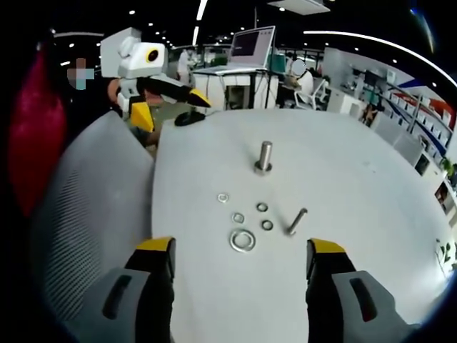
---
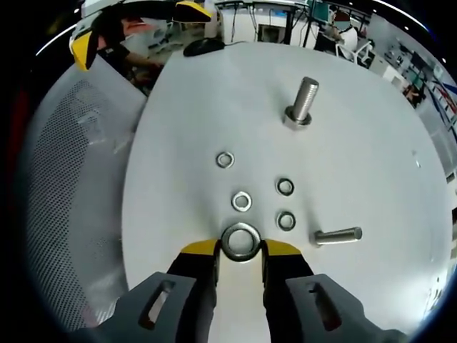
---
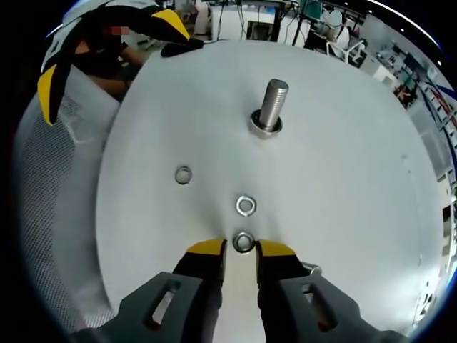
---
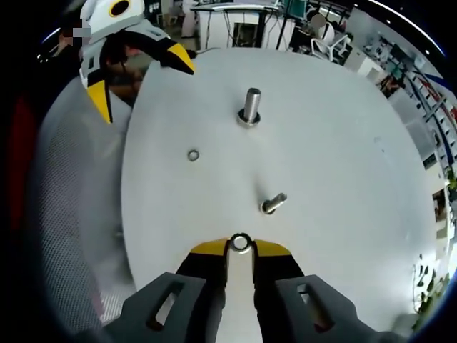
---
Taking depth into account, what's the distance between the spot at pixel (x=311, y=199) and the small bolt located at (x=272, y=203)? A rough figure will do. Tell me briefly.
roughly 3 inches
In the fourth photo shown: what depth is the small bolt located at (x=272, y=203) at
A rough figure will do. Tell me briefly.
6 inches, roughly.
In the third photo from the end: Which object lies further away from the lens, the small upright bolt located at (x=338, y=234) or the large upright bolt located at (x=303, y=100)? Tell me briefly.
Probably the large upright bolt.
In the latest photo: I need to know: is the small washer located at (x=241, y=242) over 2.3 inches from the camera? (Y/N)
Y
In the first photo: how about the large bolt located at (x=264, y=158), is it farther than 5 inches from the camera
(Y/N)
Y
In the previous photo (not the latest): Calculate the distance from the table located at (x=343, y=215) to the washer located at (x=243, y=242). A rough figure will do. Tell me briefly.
I'd say 5 inches.
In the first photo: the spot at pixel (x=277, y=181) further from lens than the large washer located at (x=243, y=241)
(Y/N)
Y
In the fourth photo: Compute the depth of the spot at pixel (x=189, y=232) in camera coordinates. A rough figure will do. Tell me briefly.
The camera is 7 inches from the spot at pixel (x=189, y=232).
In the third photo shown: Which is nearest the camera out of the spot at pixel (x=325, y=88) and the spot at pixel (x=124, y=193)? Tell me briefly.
The spot at pixel (x=124, y=193) is nearer the lens.
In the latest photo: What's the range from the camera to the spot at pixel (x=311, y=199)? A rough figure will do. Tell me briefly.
Its depth is about 8 inches.
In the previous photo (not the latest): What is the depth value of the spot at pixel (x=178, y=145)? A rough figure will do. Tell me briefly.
About 6 inches.
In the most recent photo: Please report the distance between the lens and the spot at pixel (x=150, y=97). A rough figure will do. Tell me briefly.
It's roughly 10 inches from the lens.
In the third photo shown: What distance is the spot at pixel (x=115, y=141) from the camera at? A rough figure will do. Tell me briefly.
I'd estimate 6 inches.
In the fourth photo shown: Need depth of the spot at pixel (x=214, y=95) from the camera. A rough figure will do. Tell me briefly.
Roughly 10 inches from the viewpoint.
